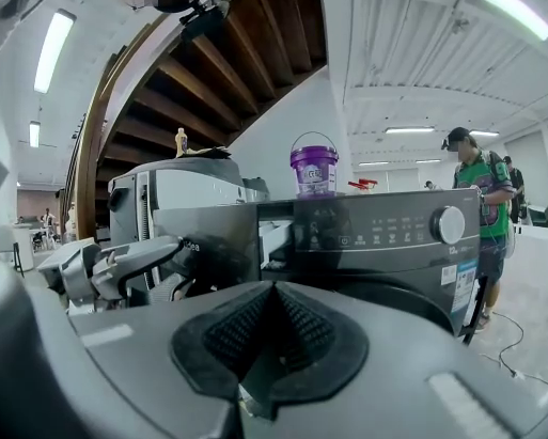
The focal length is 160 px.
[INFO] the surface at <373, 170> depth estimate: 5.07 metres
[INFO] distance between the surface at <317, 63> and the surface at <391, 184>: 5.35 metres
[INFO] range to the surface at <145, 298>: 0.16 metres
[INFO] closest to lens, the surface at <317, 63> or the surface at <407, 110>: the surface at <317, 63>
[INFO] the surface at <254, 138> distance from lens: 1.73 metres
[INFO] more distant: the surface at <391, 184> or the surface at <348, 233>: the surface at <391, 184>
